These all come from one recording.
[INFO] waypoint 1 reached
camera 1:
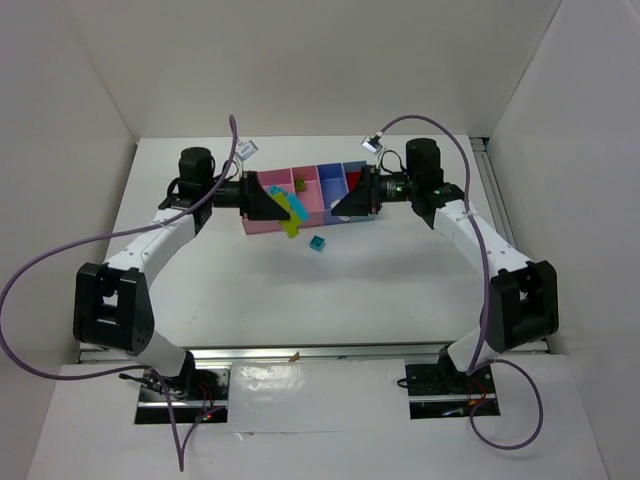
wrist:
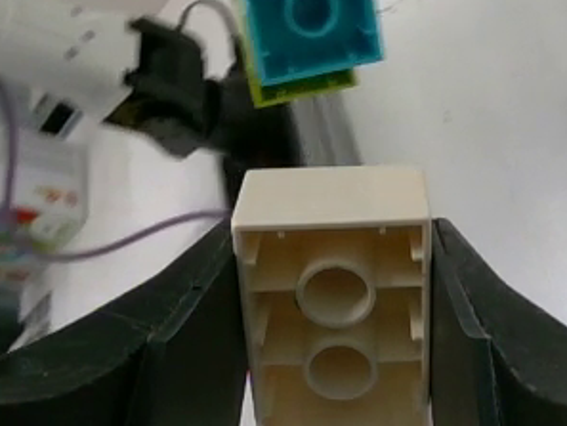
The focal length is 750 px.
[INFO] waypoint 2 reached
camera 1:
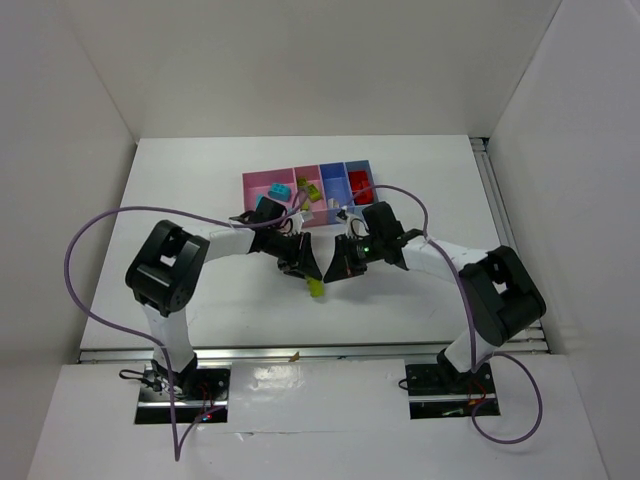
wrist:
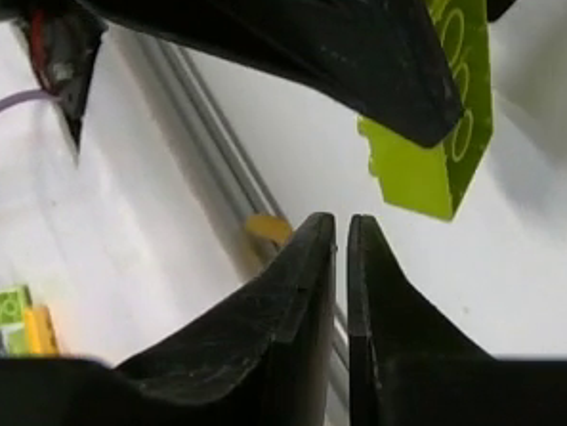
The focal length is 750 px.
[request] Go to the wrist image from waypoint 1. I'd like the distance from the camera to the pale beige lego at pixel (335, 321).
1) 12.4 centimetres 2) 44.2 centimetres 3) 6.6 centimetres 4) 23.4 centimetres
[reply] 1
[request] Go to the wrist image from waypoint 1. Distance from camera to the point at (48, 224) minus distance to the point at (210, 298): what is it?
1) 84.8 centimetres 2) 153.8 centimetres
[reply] 1
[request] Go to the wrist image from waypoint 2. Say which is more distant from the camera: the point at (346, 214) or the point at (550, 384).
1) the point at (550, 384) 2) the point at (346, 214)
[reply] 2
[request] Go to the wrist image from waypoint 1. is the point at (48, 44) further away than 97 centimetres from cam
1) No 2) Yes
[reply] 1
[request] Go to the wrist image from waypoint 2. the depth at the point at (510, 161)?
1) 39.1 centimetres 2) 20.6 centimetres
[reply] 2
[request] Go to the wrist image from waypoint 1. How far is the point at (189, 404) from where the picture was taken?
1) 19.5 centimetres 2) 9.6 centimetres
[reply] 2
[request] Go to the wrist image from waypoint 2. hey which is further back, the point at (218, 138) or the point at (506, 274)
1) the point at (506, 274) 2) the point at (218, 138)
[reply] 2
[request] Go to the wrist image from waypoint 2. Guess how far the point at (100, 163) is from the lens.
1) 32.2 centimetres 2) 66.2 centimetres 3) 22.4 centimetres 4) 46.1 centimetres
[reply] 4
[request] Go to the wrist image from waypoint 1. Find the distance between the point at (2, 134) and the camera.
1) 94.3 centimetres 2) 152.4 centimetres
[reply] 1
